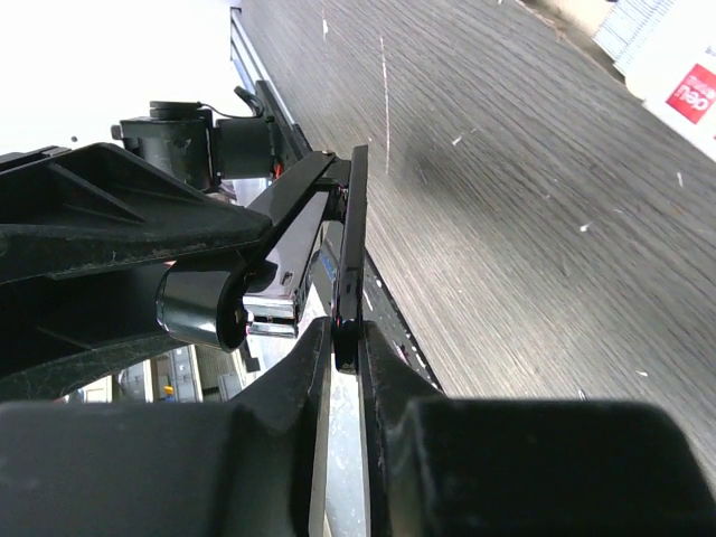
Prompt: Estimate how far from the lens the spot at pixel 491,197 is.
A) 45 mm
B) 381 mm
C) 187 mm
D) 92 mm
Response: C

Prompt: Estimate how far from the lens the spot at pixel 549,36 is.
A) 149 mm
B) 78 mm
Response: A

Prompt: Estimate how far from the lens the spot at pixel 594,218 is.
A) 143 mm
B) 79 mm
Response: A

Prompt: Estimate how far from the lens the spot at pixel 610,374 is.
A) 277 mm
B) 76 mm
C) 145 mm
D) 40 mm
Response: C

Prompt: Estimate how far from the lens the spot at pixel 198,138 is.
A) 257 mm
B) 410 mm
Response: B

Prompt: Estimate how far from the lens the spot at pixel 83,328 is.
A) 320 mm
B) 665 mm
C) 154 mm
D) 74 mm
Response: C

